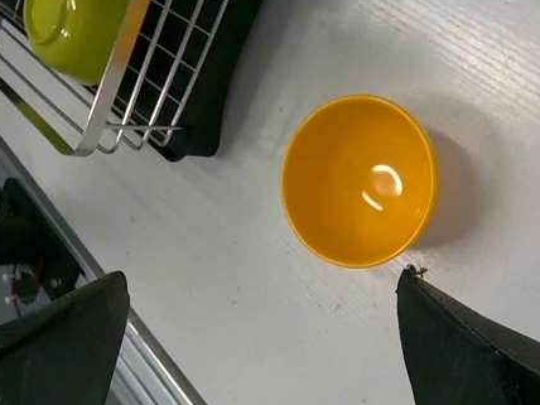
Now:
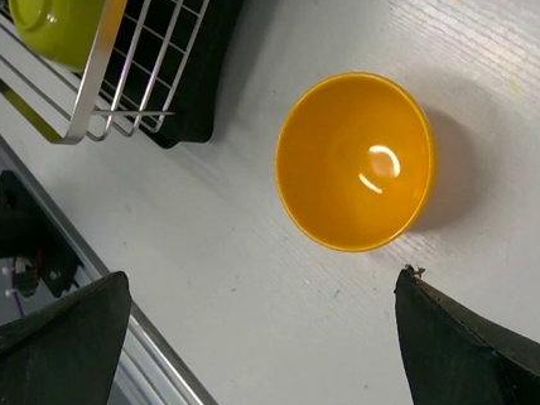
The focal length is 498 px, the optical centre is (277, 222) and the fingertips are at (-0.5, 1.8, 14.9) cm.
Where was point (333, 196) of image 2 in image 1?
[336, 212]
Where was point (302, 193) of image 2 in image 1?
[305, 209]
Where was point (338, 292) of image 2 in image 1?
[339, 306]
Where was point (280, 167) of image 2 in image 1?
[285, 183]
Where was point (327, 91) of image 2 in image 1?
[333, 111]
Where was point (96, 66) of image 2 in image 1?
[110, 82]
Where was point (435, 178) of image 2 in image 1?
[436, 199]
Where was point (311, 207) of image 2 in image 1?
[314, 223]
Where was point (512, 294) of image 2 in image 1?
[509, 313]
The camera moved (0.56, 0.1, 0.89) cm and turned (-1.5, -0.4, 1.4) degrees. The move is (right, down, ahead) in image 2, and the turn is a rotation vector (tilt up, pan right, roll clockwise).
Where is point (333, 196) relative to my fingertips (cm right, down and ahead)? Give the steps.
Match in image 1: (336, 212)
Lens distortion: small
Without the rotation = (336, 212) rotated by (1.5, 0.4, -1.4) degrees = (339, 197)
Disparity in x = 339 - 333 = 6 px, too small to triangulate
Depth by eye ≈ 35.3 cm
Right of the camera = (x - centre x) · depth / focal length = (333 - 277) · 35.3 / 498 = 4.0 cm
Down from the camera = (y - centre y) · depth / focal length = (196 - 222) · 35.3 / 498 = -1.8 cm
From the fingertips = (right, down, depth) - fingertips = (4.0, -1.8, 35.3) - (-0.5, 1.8, 14.9) = (4.5, -3.6, 20.4) cm
Between the fingers? no
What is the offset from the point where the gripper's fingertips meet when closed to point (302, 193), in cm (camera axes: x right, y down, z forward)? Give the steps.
Match in image 1: (305, 209)
Lens distortion: small
Without the rotation = (305, 209) rotated by (1.5, 0.4, -1.4) degrees = (308, 195)
Disparity in x = 308 - 302 = 6 px, too small to triangulate
Depth by eye ≈ 34.6 cm
Right of the camera = (x - centre x) · depth / focal length = (302 - 277) · 34.6 / 498 = 1.7 cm
Down from the camera = (y - centre y) · depth / focal length = (193 - 222) · 34.6 / 498 = -2.0 cm
From the fingertips = (right, down, depth) - fingertips = (1.7, -2.0, 34.6) - (-0.5, 1.8, 14.9) = (2.2, -3.8, 19.7) cm
Between the fingers? no
